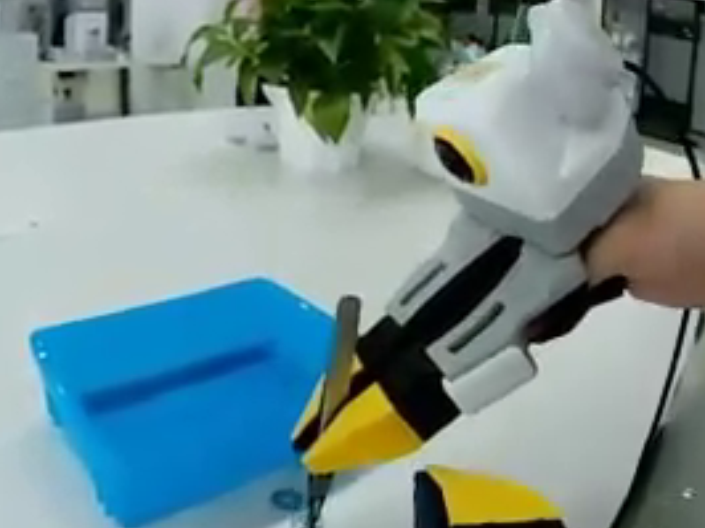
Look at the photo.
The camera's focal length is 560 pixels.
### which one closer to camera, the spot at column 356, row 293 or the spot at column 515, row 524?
spot at column 515, row 524

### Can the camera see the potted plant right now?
yes

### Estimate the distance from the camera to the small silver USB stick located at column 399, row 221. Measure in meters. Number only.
no small silver USB stick visible

